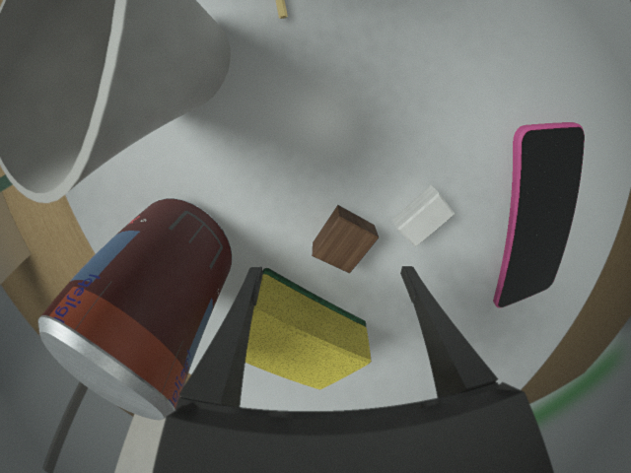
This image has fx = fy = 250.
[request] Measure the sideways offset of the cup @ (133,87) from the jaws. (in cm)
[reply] left: 4.8
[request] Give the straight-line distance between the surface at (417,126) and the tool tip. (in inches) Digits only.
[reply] 3.4
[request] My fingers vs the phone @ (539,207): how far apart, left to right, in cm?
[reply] right: 14.9
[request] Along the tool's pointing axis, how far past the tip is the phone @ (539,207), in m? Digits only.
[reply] 0.028
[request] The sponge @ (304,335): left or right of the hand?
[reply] left
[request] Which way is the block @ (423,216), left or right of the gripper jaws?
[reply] right
